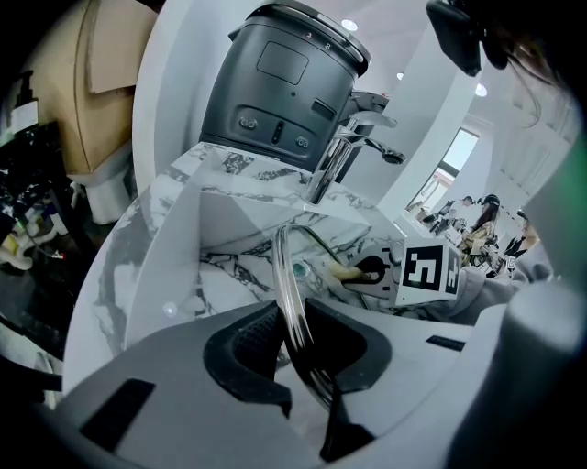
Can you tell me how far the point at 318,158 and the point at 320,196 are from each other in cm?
44.6

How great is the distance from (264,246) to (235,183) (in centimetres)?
13.4

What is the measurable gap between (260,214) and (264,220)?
0.014 meters

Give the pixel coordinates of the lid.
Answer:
[286,274]

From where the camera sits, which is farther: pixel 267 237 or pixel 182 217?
pixel 267 237

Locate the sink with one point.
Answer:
(182, 267)

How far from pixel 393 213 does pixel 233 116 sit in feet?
2.436

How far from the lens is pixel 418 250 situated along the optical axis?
0.459ft

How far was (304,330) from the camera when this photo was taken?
0.089 meters

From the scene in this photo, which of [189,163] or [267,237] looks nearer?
[189,163]

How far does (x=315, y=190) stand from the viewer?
0.255m

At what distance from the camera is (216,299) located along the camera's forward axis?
190 millimetres

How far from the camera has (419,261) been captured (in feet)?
0.440

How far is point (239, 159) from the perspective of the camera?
0.718ft

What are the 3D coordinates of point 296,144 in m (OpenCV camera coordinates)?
(0.021, -0.371, 0.520)

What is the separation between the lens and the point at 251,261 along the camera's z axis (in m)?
0.274

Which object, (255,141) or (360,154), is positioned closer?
(255,141)

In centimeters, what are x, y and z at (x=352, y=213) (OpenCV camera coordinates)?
(15.9, -5.0, 34.2)

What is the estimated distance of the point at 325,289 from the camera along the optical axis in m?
0.289
